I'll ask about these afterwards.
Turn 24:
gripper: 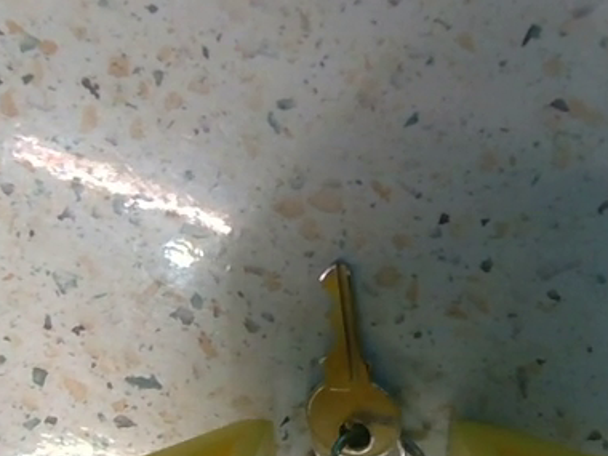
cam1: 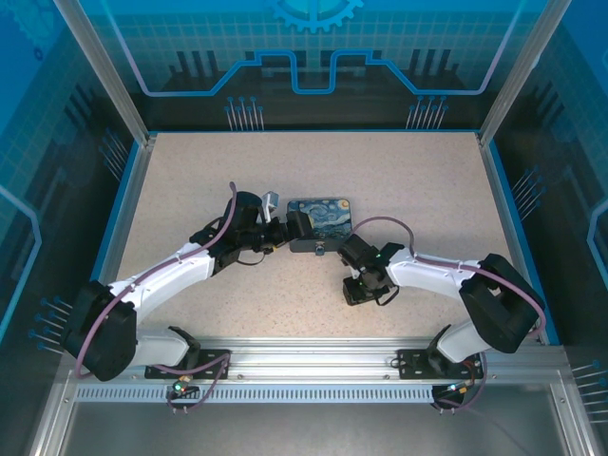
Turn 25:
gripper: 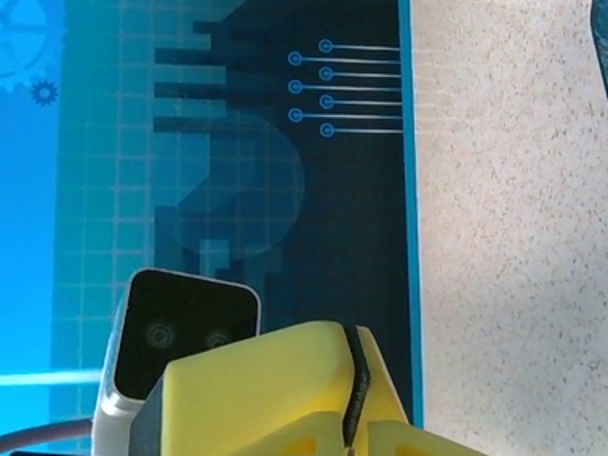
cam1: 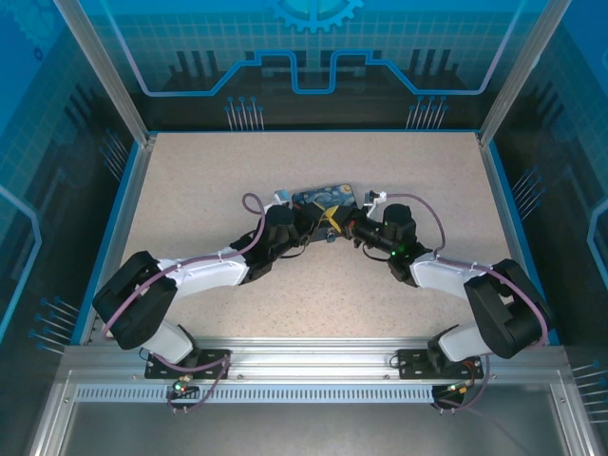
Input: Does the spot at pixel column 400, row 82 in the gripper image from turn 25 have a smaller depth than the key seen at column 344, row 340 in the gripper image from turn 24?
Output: no
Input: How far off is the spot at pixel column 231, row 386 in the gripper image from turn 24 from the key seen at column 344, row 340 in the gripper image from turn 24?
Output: around 2.1 centimeters
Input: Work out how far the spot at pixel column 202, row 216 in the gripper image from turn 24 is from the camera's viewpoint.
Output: around 8.8 centimeters
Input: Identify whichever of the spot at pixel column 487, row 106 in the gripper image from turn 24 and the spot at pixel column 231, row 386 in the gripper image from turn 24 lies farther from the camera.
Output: the spot at pixel column 231, row 386 in the gripper image from turn 24
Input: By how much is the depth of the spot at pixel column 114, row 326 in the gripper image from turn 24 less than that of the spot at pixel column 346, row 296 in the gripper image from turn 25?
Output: 65.9 centimeters
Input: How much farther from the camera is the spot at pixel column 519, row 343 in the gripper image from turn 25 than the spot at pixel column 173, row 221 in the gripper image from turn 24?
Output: 34.6 centimeters
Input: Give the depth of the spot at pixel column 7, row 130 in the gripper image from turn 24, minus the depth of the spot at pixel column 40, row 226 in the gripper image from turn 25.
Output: -64.1 centimeters
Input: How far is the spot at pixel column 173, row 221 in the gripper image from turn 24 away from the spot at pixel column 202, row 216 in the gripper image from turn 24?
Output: around 0.4 centimeters
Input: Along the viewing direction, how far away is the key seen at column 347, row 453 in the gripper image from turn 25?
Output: around 7.9 centimeters
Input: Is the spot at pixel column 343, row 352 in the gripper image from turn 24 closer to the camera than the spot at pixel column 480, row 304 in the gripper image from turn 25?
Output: yes
